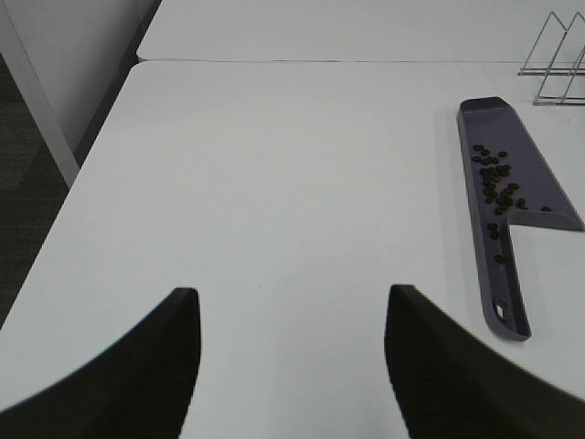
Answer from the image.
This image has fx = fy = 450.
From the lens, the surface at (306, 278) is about 43.0 cm away.
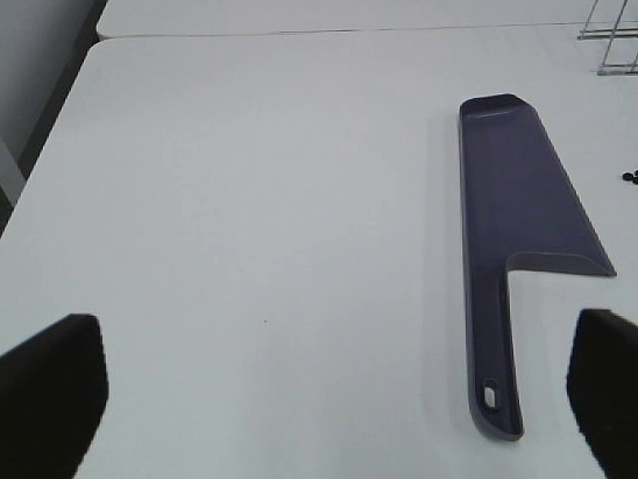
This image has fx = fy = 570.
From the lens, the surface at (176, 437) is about 38.3 cm away.
